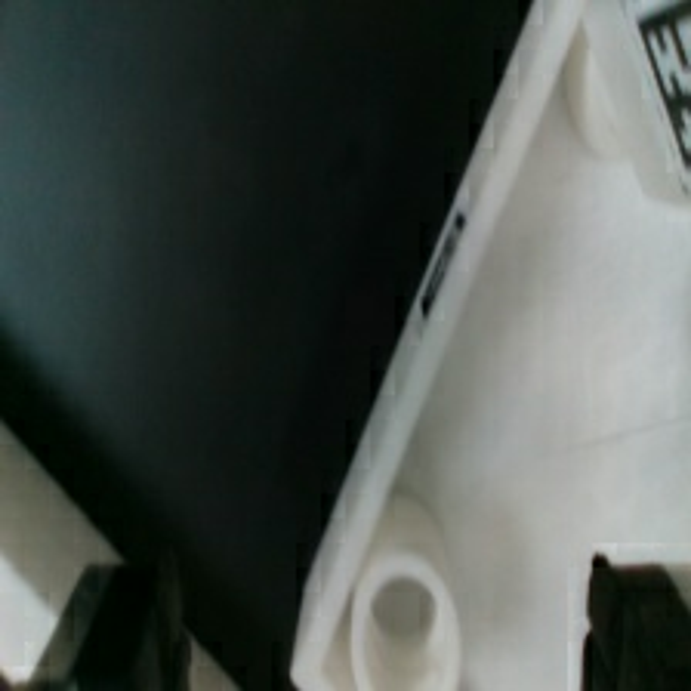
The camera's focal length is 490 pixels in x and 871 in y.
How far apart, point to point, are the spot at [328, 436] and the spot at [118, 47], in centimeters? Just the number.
10.1
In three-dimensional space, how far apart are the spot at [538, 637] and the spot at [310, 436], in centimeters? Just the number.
9.0
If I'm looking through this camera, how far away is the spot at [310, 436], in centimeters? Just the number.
17.2
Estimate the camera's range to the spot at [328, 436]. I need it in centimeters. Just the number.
17.2
